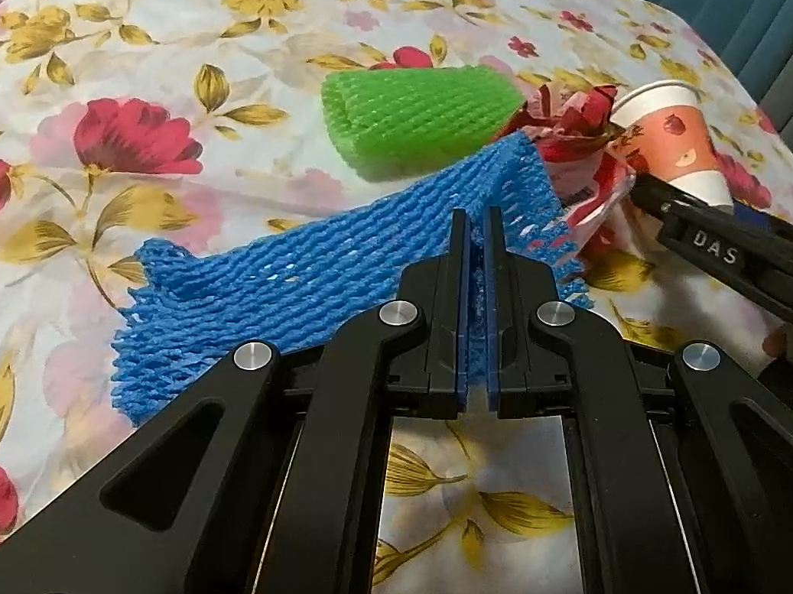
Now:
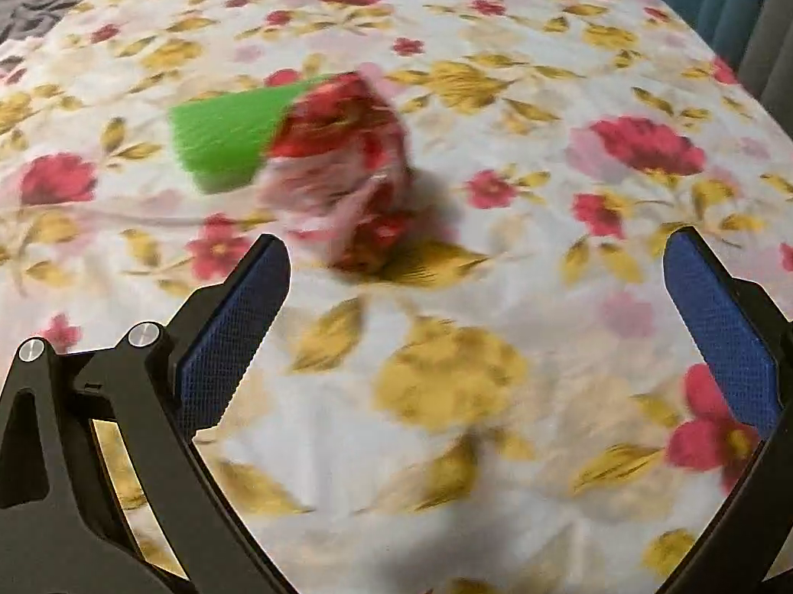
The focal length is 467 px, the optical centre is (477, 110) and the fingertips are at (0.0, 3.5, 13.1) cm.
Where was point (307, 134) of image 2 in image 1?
[568, 140]
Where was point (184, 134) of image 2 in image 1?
[369, 109]
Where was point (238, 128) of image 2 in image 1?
[428, 112]
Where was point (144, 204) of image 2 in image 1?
[294, 188]
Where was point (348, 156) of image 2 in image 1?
[585, 166]
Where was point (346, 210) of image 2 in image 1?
[583, 219]
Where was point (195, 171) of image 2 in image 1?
[369, 154]
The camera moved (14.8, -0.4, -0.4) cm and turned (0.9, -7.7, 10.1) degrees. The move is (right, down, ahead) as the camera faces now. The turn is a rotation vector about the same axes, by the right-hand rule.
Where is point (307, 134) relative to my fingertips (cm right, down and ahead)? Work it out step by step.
Same point in image 1: (568, 140)
Lens distortion: small
With the camera's turn undone = (568, 140) rotated by (-0.9, 7.7, -10.1) degrees = (640, 126)
Disparity in x = 640 - 307 = 333 px
Pixels from centre = 640 - 477 = 163 px
Depth = (focal length * move right - pixels from centre * move ahead) / disparity = (467 * 14.8 - 163 * (-0.4)) / 333 = (6911.6 - (-65.2)) / 333 = 6976.8 / 333 = 21.0 cm
Right of the camera ≈ -8.1 cm
Down from the camera ≈ 1.1 cm
Offset = (right, down, depth) - fingertips = (-8.1, 1.1, 21.0) - (0.0, 3.5, 13.1) = (-8.1, -2.4, 7.9) cm
If I closed now, would that point be between the fingertips? no
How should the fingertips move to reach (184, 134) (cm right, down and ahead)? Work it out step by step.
Same point in image 1: (369, 109)
Lens distortion: too large to triangulate
Depth ≈ 23.8 cm
Right of the camera ≈ -17.5 cm
Down from the camera ≈ 1.5 cm
Offset = (right, down, depth) - fingertips = (-17.5, 1.5, 23.8) - (0.0, 3.5, 13.1) = (-17.5, -2.0, 10.7) cm
If I closed now, would that point be between the fingertips? no
